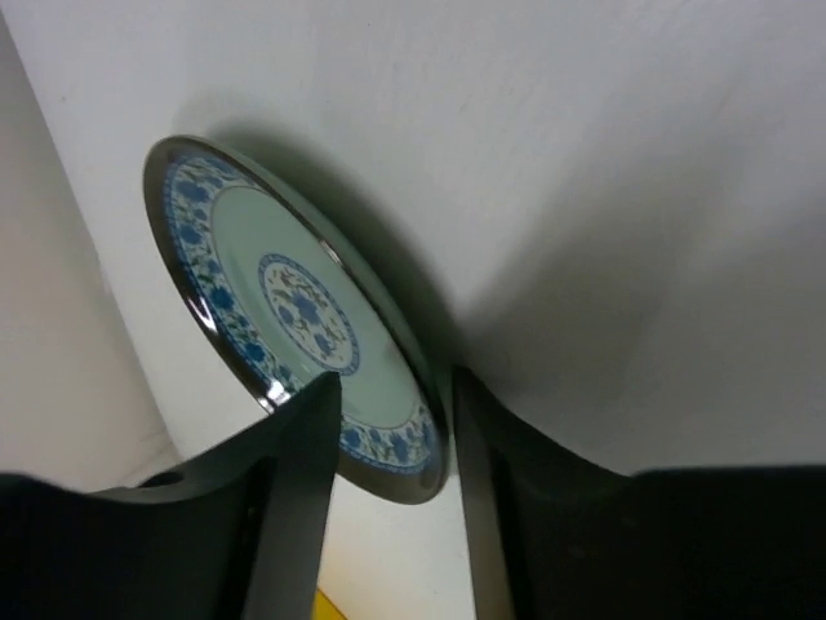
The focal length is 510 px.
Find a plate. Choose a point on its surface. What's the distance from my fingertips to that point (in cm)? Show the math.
Where the fingertips would meet: pixel (397, 379), depth ≈ 14.9 cm
Plate: pixel (282, 296), depth ≈ 18.6 cm
Ahead = object depth - fingertip depth = 18.6 - 14.9 = 3.7 cm
Right of the fingertips ≈ -4.3 cm
Down from the fingertips ≈ -2.6 cm
Straight-line distance = √(ahead² + right² + down²) = √(3.7² + (-4.3)² + (-2.6)²) = 6.2 cm
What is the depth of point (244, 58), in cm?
13.0
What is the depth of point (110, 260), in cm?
35.8
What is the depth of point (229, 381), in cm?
33.1
